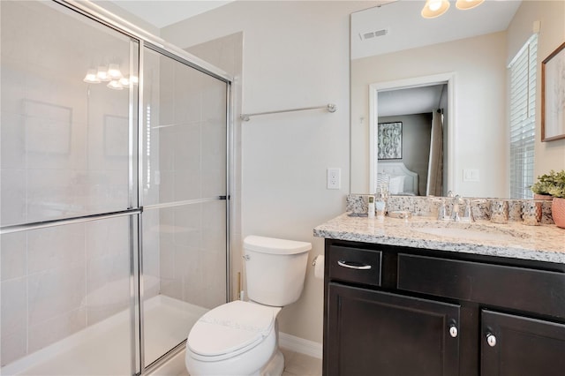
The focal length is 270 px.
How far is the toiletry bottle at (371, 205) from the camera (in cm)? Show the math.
Edges: (371, 195), (371, 218)
Physical size ≈ 12.1 cm
Size in pixels = 218 - 195 = 23 px
Distance from the camera = focal length * physical size / size in pixels = 270 * 12.1 / 23 = 142.0 cm
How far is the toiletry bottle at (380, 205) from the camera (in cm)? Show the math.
Edges: (381, 189), (380, 218)
Physical size ≈ 15.7 cm
Size in pixels = sqrt((381 - 380)^2 + (218 - 189)^2) = 29 px
Distance from the camera = focal length * physical size / size in pixels = 270 * 15.7 / 29 = 146.2 cm
